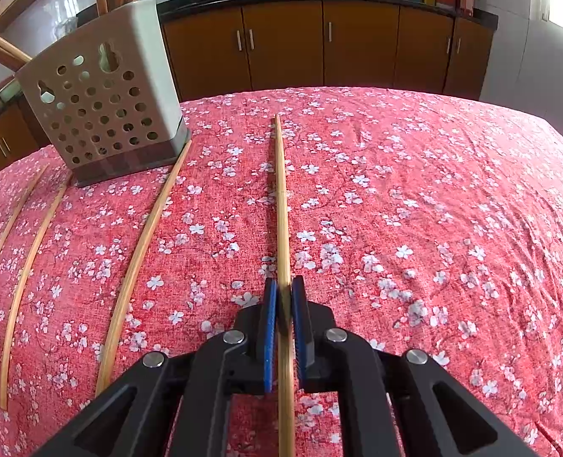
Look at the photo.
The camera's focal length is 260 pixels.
**please estimate depth for point (213, 222)
No need to be exact. Tell me briefly.**
From where the picture was taken, point (213, 222) is about 7 in away.

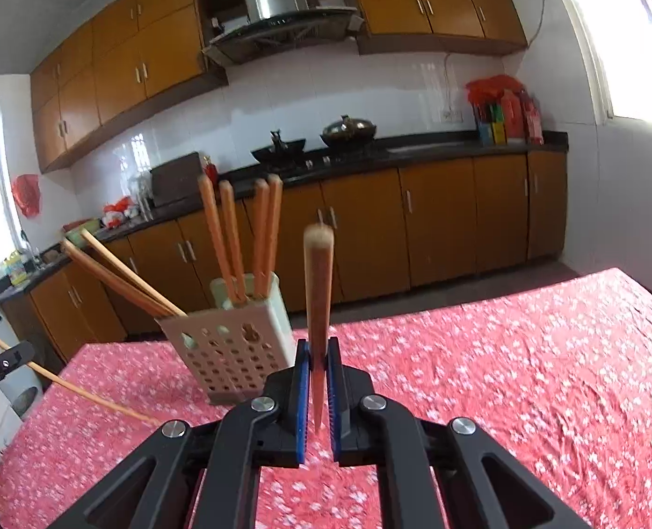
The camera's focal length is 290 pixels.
**please estimate depth for point (503, 62)
No need to be exact. Tell me briefly.**
From where the picture was taken, point (503, 62) is about 58 in away.

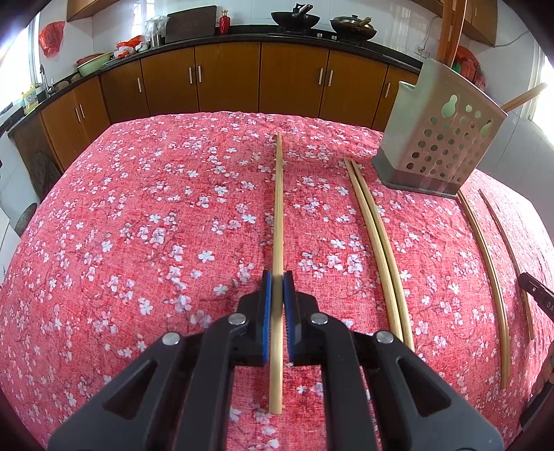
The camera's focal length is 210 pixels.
**please estimate depth for point (124, 265)
No need to be exact. Tell me briefly.**
From where the picture was taken, point (124, 265) is about 5 in away.

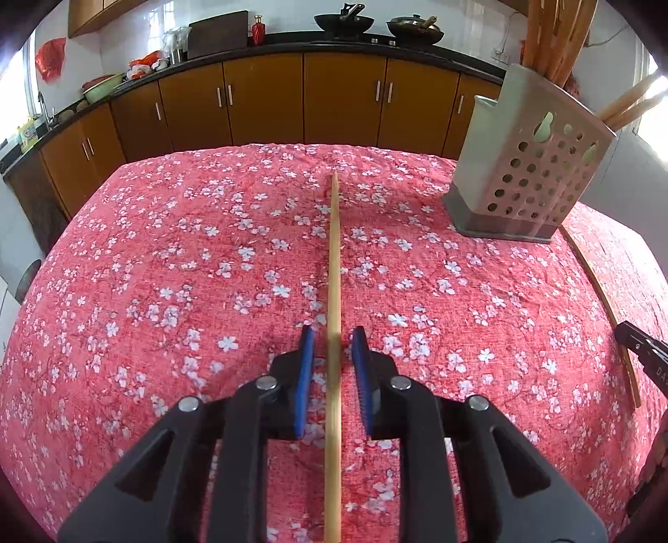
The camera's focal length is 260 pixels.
**please estimate depth for point (405, 312)
No need to be exact. Tell me briefly.**
From where the picture was taken, point (405, 312) is about 6 in away.

